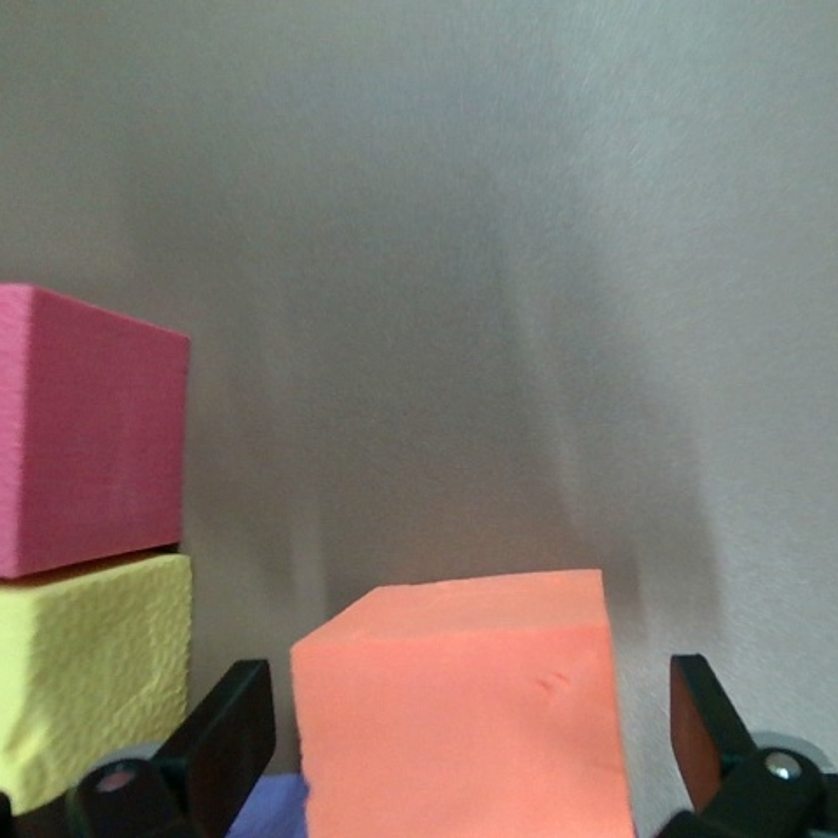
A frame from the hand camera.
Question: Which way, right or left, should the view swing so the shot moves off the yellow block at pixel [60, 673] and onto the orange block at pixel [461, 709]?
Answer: right

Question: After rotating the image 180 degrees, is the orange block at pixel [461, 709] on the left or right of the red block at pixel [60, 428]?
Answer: left

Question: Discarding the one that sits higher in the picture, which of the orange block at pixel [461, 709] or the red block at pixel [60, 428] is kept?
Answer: the orange block

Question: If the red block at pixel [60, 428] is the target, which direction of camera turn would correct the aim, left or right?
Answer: left

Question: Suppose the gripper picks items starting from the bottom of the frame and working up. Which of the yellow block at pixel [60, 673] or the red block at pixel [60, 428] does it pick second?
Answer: the red block

